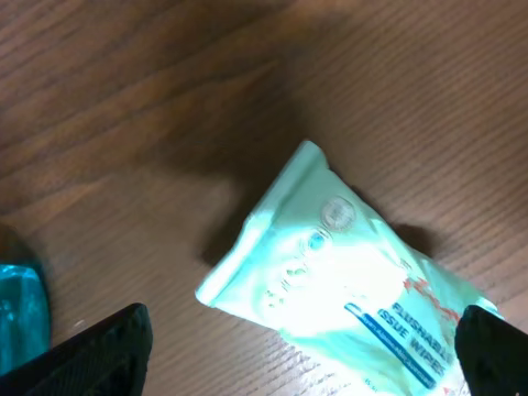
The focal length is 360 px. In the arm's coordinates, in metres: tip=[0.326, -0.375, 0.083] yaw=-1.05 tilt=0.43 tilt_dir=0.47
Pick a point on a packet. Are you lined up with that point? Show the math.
Packet: at (319, 275)
Where the gripper would land: (296, 270)
Gap right in the image ≈ 0.011 m
Gap up in the image ≈ -0.002 m
Image right, in the arm's axes = (cos(yaw), sin(yaw)) = (cos(-1.05), sin(-1.05)) = (0.498, -0.867)
Image up, in the arm's axes = (-sin(yaw), cos(yaw)) = (0.867, 0.498)
Move = gap right × image right + gap up × image up = 0.011 × (0.498, -0.867) + (-0.002) × (0.867, 0.498) = (0.004, -0.011) m
New position = tip + move = (0.326, -0.375) + (0.004, -0.011) = (0.330, -0.386) m
Distance to move = √(0.004² + (-0.011)²) = 0.012 m
Lined up (within 0.02 m)? 0.012 < 0.02, so yes
